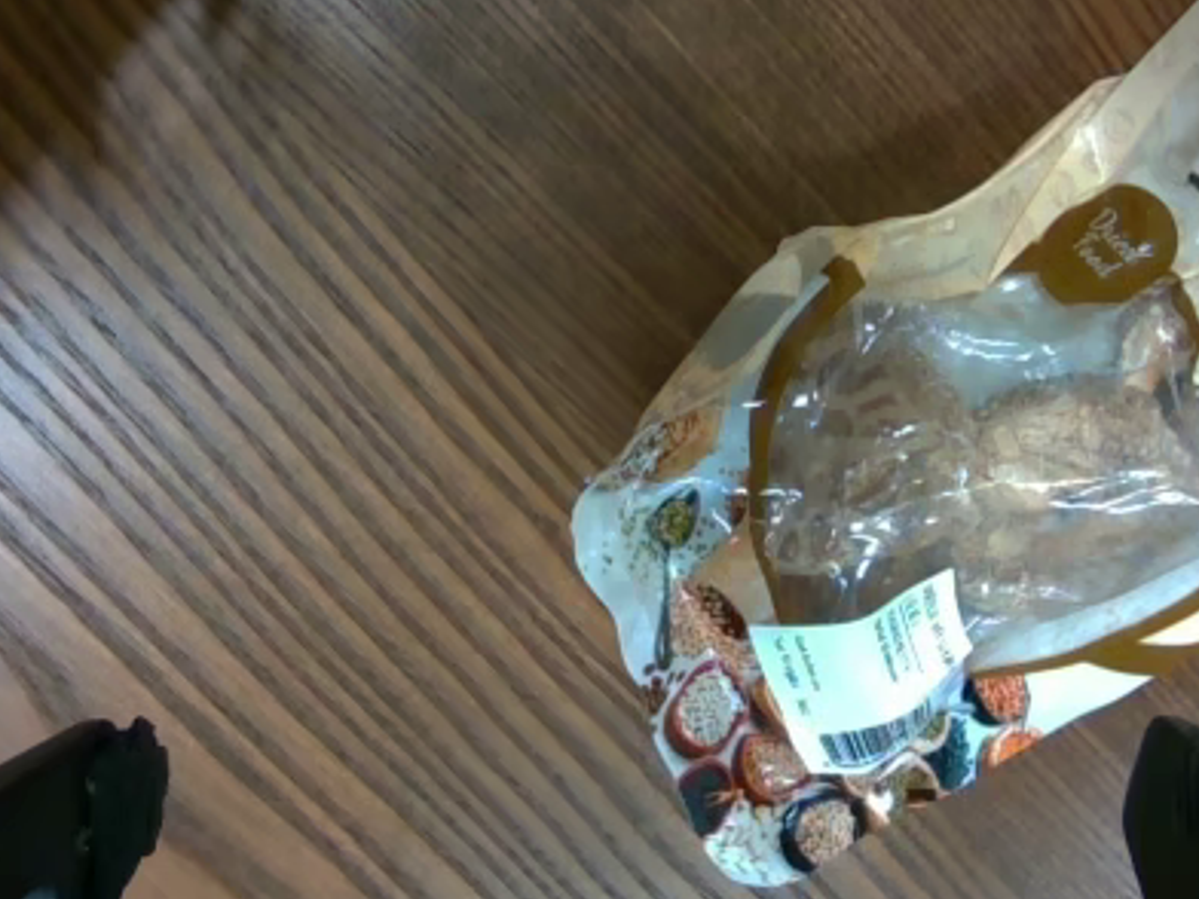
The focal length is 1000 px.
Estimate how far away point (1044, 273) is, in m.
0.176
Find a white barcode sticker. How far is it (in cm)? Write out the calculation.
Pixel: (854, 671)
Edge pixels: (780, 706), (965, 654)
Apparent size = √((965 − 780)² + (706 − 654)²) = 192 px
Physical size ≈ 3.6 cm
Distance = focal length × physical size ÷ apparent size = 1000 × 3.6 ÷ 192 = 18.8 cm
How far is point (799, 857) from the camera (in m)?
0.216
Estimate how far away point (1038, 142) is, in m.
0.180
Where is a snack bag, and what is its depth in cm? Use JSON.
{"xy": [1065, 408], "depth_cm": 16.7}
